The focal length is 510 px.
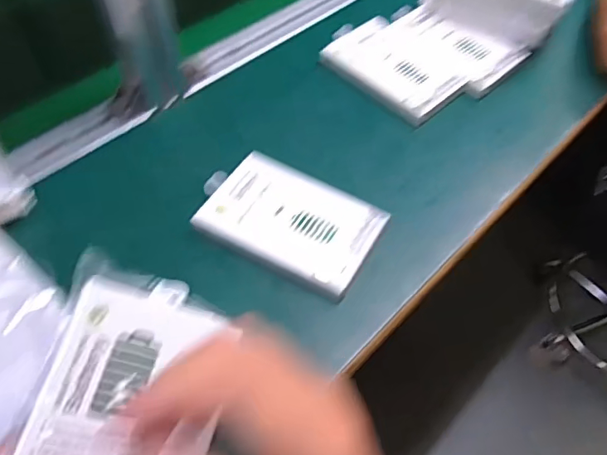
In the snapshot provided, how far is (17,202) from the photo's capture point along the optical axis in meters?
0.409

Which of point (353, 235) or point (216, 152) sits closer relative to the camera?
point (353, 235)

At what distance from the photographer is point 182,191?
0.438 meters

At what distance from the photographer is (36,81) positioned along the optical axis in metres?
0.702

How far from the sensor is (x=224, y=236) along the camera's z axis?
40.4 centimetres

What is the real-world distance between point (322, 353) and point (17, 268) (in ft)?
0.754

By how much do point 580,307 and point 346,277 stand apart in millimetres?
952

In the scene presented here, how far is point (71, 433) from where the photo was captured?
0.726 ft

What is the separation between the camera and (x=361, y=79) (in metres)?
0.507

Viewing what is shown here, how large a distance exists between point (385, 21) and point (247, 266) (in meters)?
0.331

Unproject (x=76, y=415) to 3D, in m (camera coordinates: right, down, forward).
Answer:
(-0.094, 0.078, 0.224)

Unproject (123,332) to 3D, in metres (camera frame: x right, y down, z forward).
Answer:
(-0.079, 0.047, 0.235)

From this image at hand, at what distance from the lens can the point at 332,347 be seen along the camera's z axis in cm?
39.9

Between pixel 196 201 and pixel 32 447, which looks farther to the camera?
pixel 196 201

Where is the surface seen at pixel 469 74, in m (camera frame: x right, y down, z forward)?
(0.169, -0.156, 0.512)

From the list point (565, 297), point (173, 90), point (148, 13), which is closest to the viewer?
point (148, 13)

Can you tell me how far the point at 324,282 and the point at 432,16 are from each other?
1.191 feet

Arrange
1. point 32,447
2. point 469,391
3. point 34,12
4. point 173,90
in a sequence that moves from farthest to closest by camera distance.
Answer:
point 469,391, point 34,12, point 173,90, point 32,447

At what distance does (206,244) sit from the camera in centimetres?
41.1

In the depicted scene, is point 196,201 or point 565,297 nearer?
point 196,201

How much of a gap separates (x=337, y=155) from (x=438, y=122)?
10.5 centimetres

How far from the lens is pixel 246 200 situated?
420 mm
